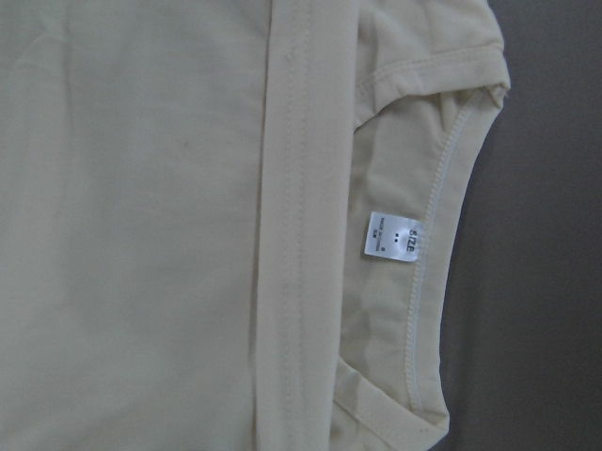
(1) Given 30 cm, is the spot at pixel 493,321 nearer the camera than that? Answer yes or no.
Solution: yes
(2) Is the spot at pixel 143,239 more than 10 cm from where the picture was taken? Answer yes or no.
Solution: yes
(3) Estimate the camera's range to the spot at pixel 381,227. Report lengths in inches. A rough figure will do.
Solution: The spot at pixel 381,227 sits about 8 in away.
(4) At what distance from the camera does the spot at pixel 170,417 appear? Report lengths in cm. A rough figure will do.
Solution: It's roughly 20 cm from the lens.
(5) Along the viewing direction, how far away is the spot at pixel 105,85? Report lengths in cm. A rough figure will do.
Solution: About 20 cm from the camera.
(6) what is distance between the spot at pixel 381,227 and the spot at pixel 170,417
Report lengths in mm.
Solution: It comes to 134 mm.
